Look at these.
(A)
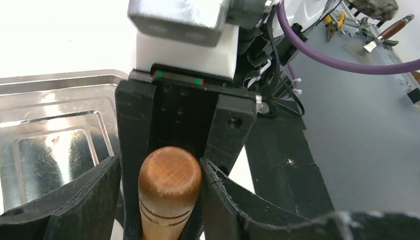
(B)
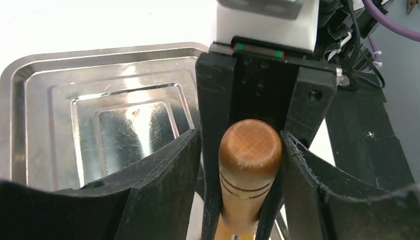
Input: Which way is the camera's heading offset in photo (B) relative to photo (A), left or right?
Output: left
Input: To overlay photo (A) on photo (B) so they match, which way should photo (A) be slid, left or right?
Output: right
